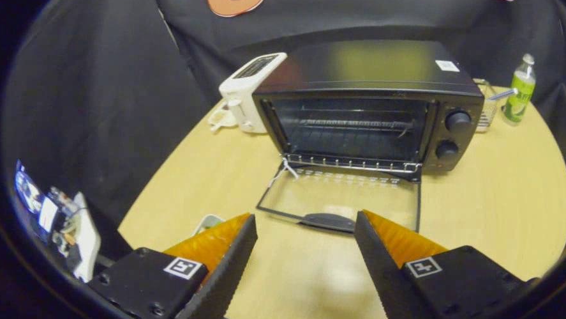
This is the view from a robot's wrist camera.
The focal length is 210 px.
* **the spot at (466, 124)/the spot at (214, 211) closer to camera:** spot at (466, 124)
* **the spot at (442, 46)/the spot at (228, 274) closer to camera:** spot at (228, 274)
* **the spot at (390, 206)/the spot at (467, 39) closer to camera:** spot at (390, 206)
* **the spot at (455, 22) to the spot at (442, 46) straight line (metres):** 0.347
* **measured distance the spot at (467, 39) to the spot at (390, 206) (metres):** 0.678
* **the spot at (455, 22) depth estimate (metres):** 0.310
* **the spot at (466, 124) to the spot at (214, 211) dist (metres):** 0.452
